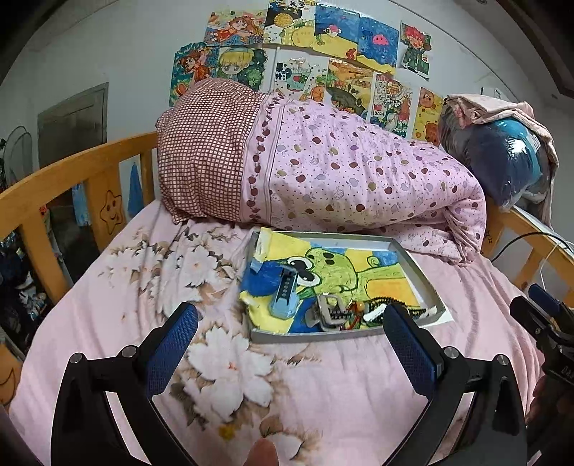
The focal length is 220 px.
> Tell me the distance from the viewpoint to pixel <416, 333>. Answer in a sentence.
Pixel <416, 333> appears at a camera distance of 0.075 m.
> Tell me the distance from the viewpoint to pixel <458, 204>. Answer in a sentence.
Pixel <458, 204> appears at a camera distance of 0.457 m.
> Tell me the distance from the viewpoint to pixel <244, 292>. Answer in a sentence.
Pixel <244, 292> appears at a camera distance of 0.295 m.
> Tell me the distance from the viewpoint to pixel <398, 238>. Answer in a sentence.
Pixel <398, 238> appears at a camera distance of 0.551 m.
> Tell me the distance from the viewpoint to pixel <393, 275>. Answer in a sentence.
Pixel <393, 275> appears at a camera distance of 0.445 m.
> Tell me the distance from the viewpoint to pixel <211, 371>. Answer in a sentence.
Pixel <211, 371> appears at a camera distance of 0.228 m.
